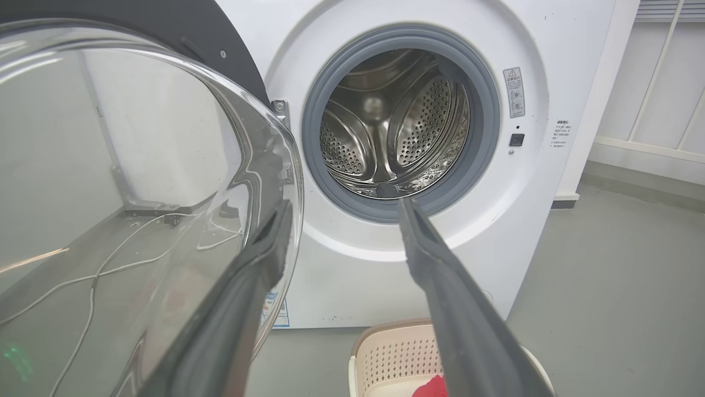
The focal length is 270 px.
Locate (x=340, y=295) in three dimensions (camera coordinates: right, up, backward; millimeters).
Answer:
(-22, -230, -602)

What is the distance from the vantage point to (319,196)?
0.511 m

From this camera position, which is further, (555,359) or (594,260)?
(594,260)

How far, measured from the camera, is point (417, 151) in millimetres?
856

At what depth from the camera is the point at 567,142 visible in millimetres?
459

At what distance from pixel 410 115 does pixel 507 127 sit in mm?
392

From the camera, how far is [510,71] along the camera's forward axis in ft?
1.391

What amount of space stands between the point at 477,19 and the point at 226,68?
353 mm

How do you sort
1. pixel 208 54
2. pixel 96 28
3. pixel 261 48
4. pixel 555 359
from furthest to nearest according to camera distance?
1. pixel 555 359
2. pixel 261 48
3. pixel 208 54
4. pixel 96 28

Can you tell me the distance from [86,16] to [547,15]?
52.1 cm

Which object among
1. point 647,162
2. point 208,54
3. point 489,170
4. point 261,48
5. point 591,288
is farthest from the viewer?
point 647,162

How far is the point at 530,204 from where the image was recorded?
0.513 metres

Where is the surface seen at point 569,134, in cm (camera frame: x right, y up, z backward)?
(37.5, 9.8, -45.3)

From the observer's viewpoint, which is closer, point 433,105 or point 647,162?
point 433,105

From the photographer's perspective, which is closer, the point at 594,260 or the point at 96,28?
the point at 96,28

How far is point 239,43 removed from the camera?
12.07 inches

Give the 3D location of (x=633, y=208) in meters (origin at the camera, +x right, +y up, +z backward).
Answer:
(1.276, -0.078, -1.163)

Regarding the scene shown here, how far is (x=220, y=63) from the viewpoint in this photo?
0.931 ft

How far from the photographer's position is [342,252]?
0.550 m

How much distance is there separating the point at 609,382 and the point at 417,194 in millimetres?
587

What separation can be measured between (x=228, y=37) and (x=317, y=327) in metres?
0.612

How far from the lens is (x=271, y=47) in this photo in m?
0.385

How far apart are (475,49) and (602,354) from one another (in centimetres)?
75.0
